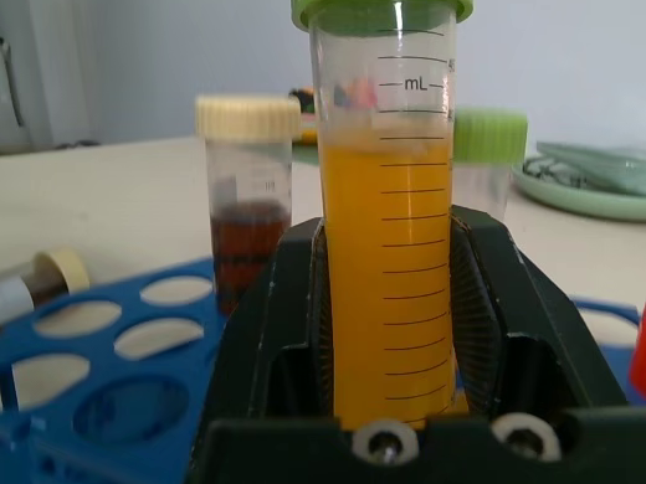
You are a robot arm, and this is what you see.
Prompt: Say which is more distant from the camera: the point at x=327, y=4 or the point at x=449, y=406.
Response: point at x=449, y=406

Prompt: Depth to the yellow tube at x=388, y=236, please. In inches, please. Number only.
Response: 3.5

Prompt: Give the depth of the point at x=393, y=154 relative to the camera. In inches, please. Number only.
Response: 3.4

Prompt: The point at x=508, y=272 is less than 6.7 inches from camera, true?
Response: yes

Prompt: How far is the yellow tube at x=388, y=236 from the point at x=388, y=122 in inches? Number only.
Response: 0.8

Prompt: From the camera, how far is the point at x=388, y=122 in inches? Number only.
Response: 3.3

Prompt: depth of the point at x=464, y=261
In inches, please. Number only.
Response: 3.4

Prompt: Checking: how far is the point at x=327, y=4 from the point at x=393, y=154 in inches? Number only.
Response: 1.1

